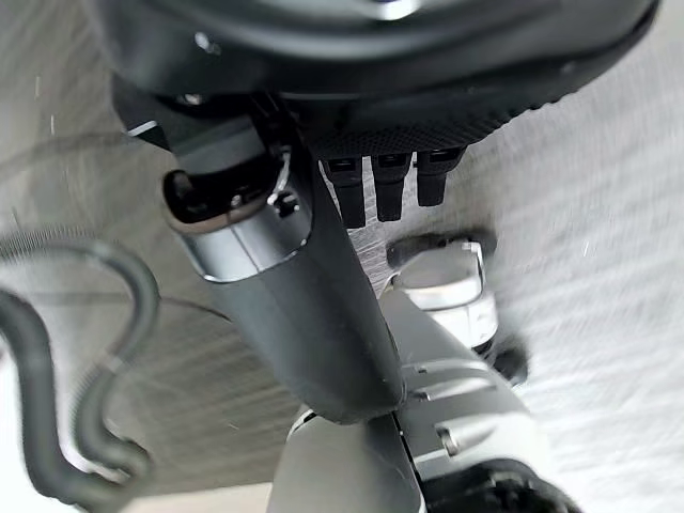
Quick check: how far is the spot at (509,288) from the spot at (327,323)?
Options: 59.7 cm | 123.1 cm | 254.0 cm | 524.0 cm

59.7 cm

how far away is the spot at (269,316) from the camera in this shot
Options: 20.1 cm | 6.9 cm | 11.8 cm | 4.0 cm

6.9 cm

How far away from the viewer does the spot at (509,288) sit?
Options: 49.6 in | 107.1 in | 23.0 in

23.0 in

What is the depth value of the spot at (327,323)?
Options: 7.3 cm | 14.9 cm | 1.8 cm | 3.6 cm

7.3 cm

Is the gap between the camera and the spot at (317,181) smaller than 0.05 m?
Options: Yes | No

No

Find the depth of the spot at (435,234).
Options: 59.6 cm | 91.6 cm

59.6 cm

